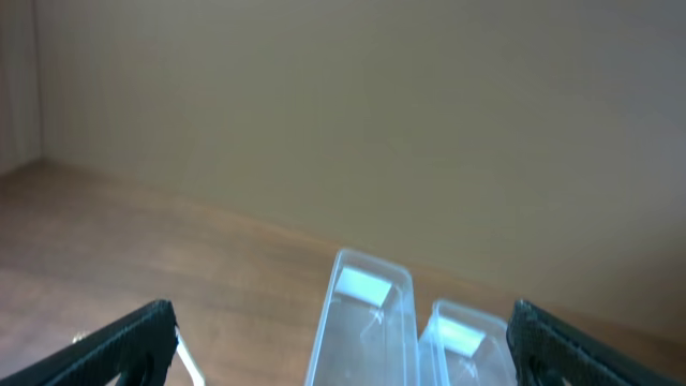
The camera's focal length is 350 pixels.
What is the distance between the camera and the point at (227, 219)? 0.710 metres.
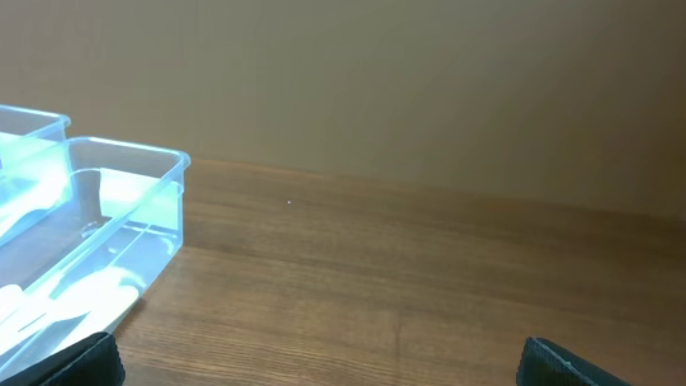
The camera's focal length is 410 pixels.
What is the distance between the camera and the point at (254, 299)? 0.371 metres.
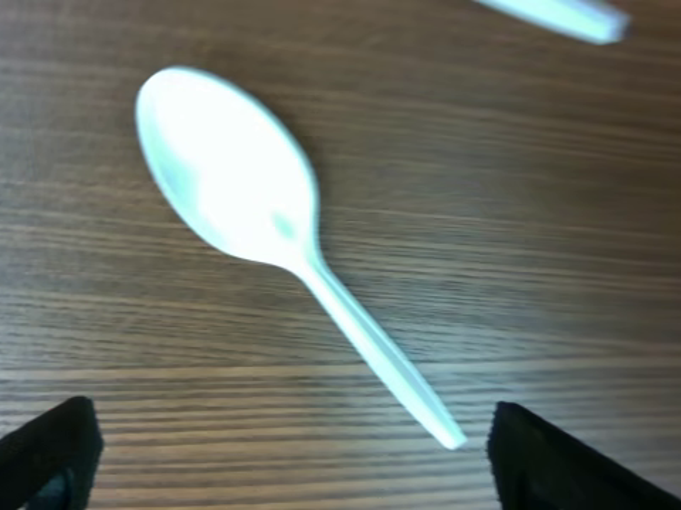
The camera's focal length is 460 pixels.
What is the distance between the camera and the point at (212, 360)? 0.153 metres.
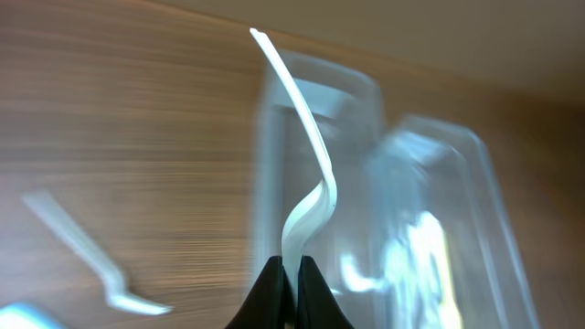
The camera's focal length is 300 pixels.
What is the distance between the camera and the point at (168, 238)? 0.306 metres.
